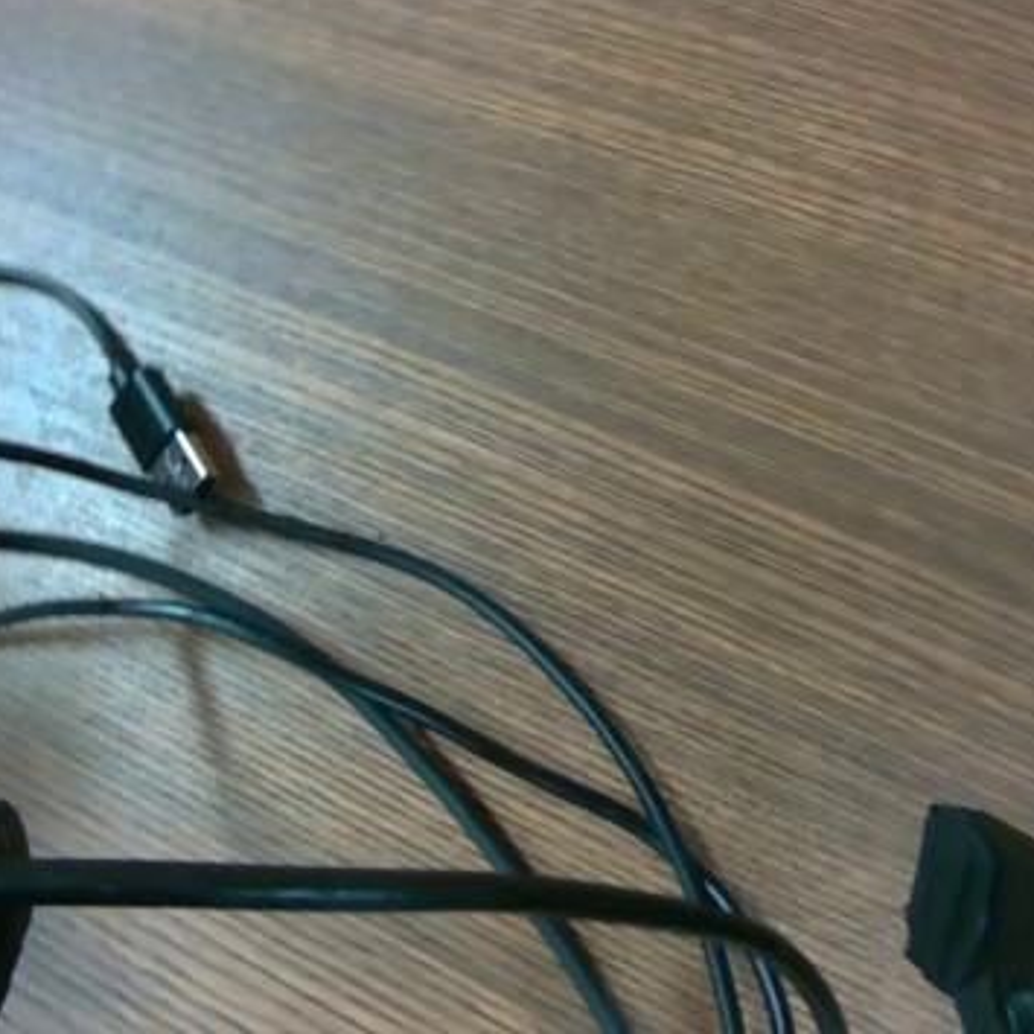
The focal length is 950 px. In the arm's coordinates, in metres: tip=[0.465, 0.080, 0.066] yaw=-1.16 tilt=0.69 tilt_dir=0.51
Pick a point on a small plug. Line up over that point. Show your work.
Small plug: pixel (150, 409)
Spot straight below the gripper: (520, 813)
Error right in the picture ≈ -0.074 m
Error up in the picture ≈ 0.076 m
Picture right, in the arm's axes = (cos(yaw), sin(yaw)) = (cos(-1.16), sin(-1.16)) = (0.399, -0.917)
Picture up, in the arm's axes = (-sin(yaw), cos(yaw)) = (0.917, 0.399)
Move = error right · picture right + error up · picture up = -0.074 · (0.399, -0.917) + 0.076 · (0.917, 0.399) = (0.040, 0.098) m
Goal = tip + move = (0.465, 0.080) + (0.040, 0.098) = (0.505, 0.178) m
Length of the move = √(0.040² + 0.098²) = 0.106 m
Lined up before the move (within 0.02 m)? 0.106 ≥ 0.02, so no
